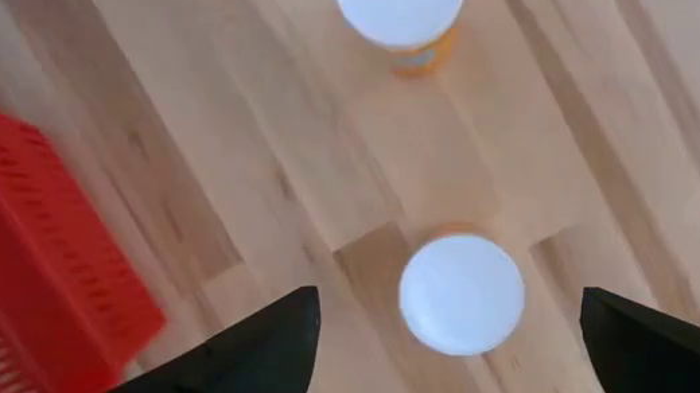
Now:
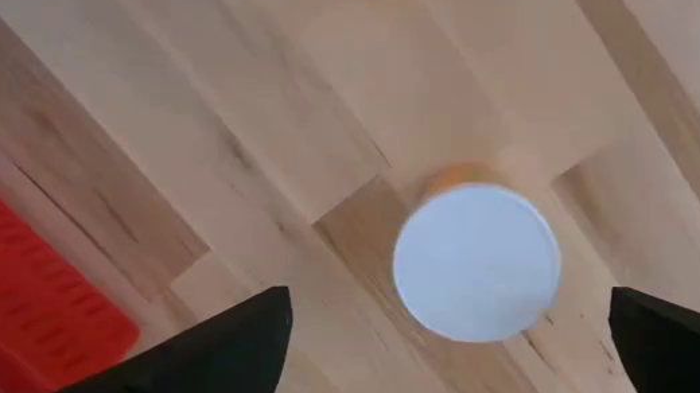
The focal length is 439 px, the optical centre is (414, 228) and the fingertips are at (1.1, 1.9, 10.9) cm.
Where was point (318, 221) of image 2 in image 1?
[338, 250]
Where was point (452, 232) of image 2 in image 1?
[448, 265]
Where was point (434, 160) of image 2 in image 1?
[438, 215]
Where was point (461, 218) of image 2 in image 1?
[455, 256]
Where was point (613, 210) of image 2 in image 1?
[576, 277]
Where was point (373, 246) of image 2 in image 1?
[378, 277]
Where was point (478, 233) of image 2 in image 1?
[466, 269]
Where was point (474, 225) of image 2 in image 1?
[464, 263]
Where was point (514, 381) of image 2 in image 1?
out of view
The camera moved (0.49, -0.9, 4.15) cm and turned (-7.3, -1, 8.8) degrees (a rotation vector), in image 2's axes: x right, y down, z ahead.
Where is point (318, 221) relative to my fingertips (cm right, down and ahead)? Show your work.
Same point in image 1: (338, 250)
Lens distortion: small
Without the rotation = (338, 250) rotated by (7.3, 1, -8.8) degrees = (346, 205)
Parallax in x = 346 - 318 = 28 px
Pixels from centre = 346 - 414 = -68 px
Depth = (focal length · move right - pixels from centre · move ahead) / parallax = (439 · 0.49 - (-68) · 4.15) / 28 = (215.11 - (-282.2)) / 28 = 497.31 / 28 = 17.8 cm
Right of the camera = (x - centre x) · depth / focal length = (318 - 414) · 17.8 / 439 = -3.9 cm
Down from the camera = (y - centre y) · depth / focal length = (221 - 228) · 17.8 / 439 = -0.3 cm
Offset = (right, down, depth) - fingertips = (-3.9, -0.3, 17.8) - (1.1, 1.9, 10.9) = (-5.0, -2.2, 6.9) cm
Between the fingers? no
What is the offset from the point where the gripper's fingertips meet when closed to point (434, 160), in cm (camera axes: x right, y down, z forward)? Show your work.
Same point in image 1: (438, 215)
Lens distortion: small
Without the rotation = (438, 215) rotated by (7.3, 1, -8.8) degrees = (439, 154)
Parallax in y = 154 - 160 = -6 px, too small to triangulate
Depth by eye ≈ 17.5 cm
Right of the camera = (x - centre x) · depth / focal length = (434 - 414) · 17.5 / 439 = 0.8 cm
Down from the camera = (y - centre y) · depth / focal length = (160 - 228) · 17.5 / 439 = -2.7 cm
Offset = (right, down, depth) - fingertips = (0.8, -2.7, 17.5) - (1.1, 1.9, 10.9) = (-0.3, -4.6, 6.6) cm
Between the fingers? no
